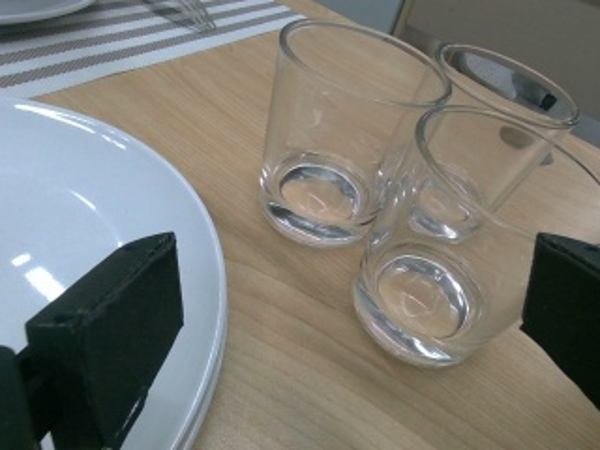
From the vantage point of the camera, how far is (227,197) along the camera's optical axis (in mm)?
213

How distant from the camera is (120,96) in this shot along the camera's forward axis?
9.93 inches

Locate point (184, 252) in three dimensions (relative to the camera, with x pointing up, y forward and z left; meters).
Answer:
(-0.011, 0.163, 0.045)

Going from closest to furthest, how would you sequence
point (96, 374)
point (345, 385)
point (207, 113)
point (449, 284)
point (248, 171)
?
point (96, 374)
point (449, 284)
point (345, 385)
point (248, 171)
point (207, 113)

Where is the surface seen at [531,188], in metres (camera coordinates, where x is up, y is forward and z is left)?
(0.015, 0.166, -0.097)

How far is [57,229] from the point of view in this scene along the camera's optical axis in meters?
0.170

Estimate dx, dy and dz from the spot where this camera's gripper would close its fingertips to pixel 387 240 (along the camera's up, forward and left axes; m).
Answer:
(0.000, 0.043, -0.020)

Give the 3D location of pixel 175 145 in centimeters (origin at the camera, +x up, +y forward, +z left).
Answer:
(4.5, 23.2, 7.0)

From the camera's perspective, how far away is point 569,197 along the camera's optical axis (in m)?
0.151

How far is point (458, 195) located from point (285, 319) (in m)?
0.090

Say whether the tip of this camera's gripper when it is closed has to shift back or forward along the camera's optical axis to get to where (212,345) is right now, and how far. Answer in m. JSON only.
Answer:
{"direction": "forward", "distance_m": 0.020}

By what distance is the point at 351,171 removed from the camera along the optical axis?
16.9 centimetres

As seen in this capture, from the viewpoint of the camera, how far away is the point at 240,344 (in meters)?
0.160

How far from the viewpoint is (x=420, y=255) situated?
0.452 ft

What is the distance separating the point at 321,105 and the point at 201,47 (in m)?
0.209

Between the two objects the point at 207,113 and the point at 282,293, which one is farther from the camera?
the point at 207,113

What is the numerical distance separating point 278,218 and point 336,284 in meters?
0.043

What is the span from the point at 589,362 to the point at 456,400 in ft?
0.332

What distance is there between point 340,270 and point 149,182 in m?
0.096

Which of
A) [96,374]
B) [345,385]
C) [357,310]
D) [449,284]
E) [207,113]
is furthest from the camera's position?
[207,113]

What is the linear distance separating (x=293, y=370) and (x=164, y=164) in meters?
0.104

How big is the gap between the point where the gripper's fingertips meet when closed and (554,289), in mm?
50

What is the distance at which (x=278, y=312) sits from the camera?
173mm

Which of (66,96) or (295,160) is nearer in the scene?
(295,160)

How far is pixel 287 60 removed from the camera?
0.154 metres

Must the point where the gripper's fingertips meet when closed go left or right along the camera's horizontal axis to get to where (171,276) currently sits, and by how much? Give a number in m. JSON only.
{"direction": "left", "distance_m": 0.041}
